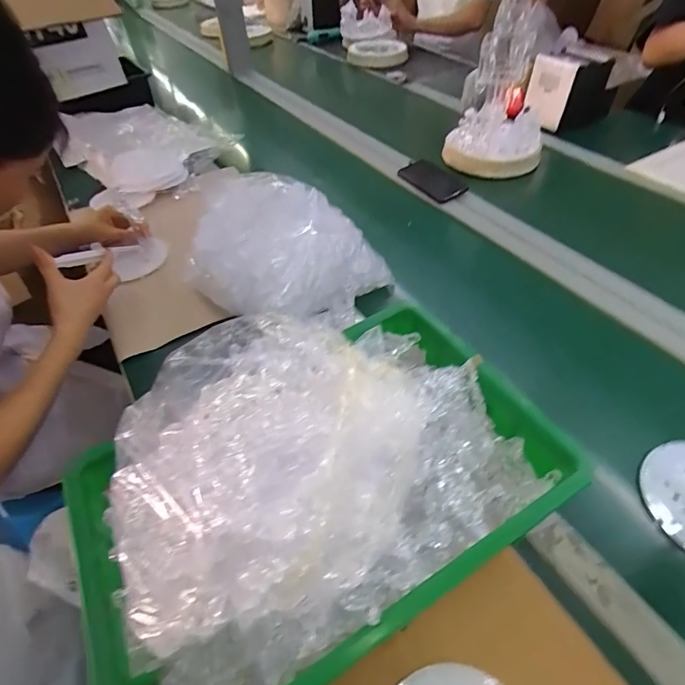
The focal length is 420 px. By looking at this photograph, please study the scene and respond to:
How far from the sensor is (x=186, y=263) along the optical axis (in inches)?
28.44

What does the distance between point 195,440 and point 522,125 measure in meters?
0.879

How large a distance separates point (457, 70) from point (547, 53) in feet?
1.191

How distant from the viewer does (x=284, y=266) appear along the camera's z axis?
0.531 metres

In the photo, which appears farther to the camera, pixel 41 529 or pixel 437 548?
pixel 41 529

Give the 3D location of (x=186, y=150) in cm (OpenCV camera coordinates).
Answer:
(-37.8, -46.6, 102.1)

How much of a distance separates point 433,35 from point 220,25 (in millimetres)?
799

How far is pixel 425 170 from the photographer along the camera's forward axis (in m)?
0.877

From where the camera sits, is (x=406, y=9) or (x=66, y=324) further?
(x=406, y=9)

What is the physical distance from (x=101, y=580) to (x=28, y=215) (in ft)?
3.240

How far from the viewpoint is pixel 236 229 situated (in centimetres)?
58.0

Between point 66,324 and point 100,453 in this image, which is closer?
point 100,453

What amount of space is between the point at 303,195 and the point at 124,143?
0.804 metres

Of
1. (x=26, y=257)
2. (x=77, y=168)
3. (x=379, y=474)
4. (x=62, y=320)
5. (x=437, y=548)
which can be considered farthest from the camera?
(x=77, y=168)

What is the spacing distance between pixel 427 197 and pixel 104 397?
0.723 metres

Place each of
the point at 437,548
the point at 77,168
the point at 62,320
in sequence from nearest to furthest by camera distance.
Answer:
the point at 437,548 → the point at 62,320 → the point at 77,168

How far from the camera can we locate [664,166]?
89.5 cm

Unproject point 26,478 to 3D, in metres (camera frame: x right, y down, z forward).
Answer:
(-0.483, 0.208, 0.643)

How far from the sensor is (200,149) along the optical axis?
40.35 inches

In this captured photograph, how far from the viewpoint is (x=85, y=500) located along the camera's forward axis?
1.261 feet

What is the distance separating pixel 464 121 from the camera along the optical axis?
2.914 ft

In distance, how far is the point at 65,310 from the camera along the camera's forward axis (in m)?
0.552

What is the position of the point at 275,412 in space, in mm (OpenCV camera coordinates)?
(-53, 55, 334)
